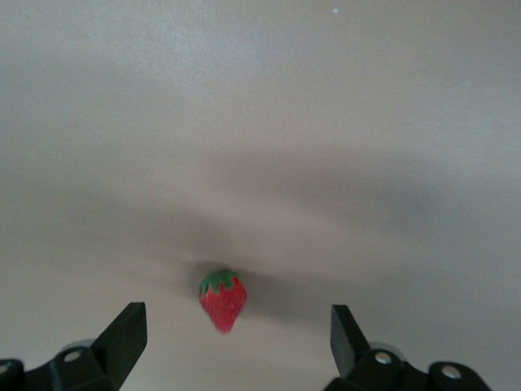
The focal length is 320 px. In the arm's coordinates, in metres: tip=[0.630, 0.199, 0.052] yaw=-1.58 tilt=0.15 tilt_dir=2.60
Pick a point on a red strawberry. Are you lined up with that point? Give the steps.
Red strawberry: at (221, 289)
Going straight down, the gripper lands at: (251, 264)
Gap right in the picture ≈ -0.018 m
Gap up in the picture ≈ -0.008 m
Picture right, in the arm's axes = (cos(yaw), sin(yaw)) = (cos(-1.58), sin(-1.58)) = (-0.009, -1.000)
Picture up, in the arm's axes = (-sin(yaw), cos(yaw)) = (1.000, -0.009)
Move = gap right · picture right + gap up · picture up = -0.018 · (-0.009, -1.000) + (-0.008) · (1.000, -0.009) = (-0.008, 0.018) m
New position = tip + move = (0.630, 0.199) + (-0.008, 0.018) = (0.622, 0.217) m
Length of the move = √((-0.008)² + 0.018²) = 0.01970 m
Lined up (within 0.02 m)? 0.01970 < 0.02, so yes
